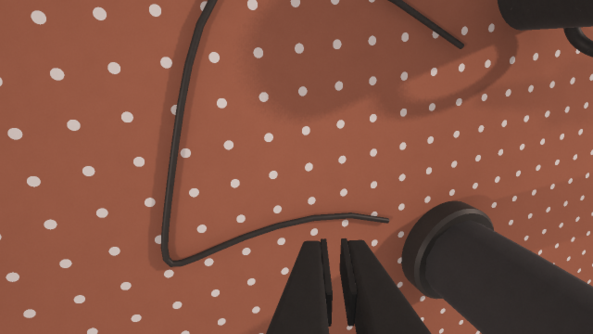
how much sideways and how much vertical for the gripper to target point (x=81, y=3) 11.8cm left and 6.6cm up.
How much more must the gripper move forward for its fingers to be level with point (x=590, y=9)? 15.0cm.
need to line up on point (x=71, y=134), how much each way 13.3cm left and 0.3cm up.
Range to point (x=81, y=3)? 17.0cm.
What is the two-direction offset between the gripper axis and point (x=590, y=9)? 17.0cm right and 6.0cm up.
